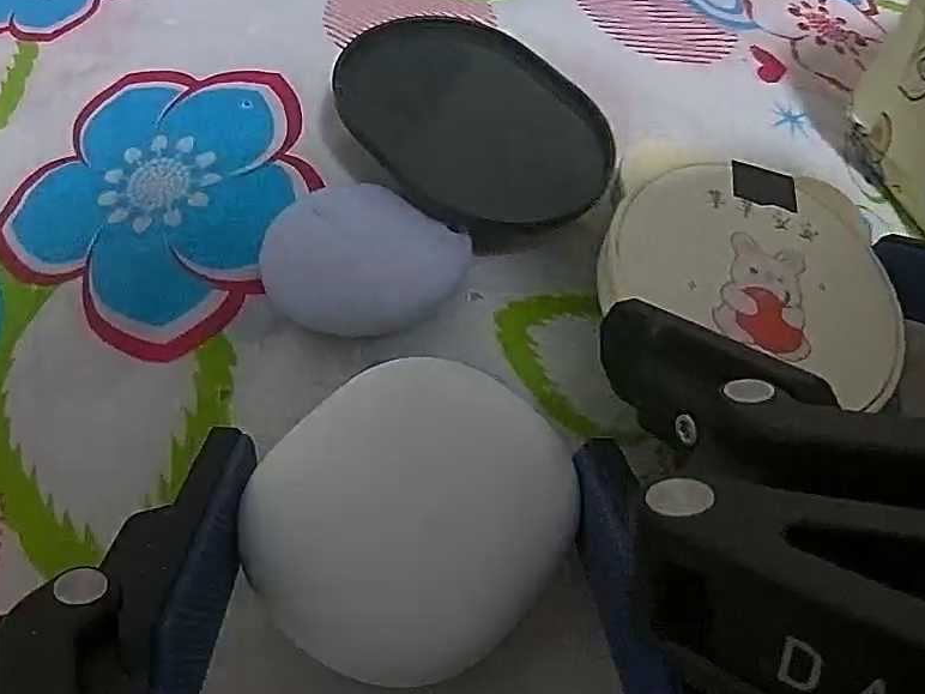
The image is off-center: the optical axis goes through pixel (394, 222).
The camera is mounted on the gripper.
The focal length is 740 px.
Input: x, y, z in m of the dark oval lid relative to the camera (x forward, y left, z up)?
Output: (0.166, -0.015, 0.027)
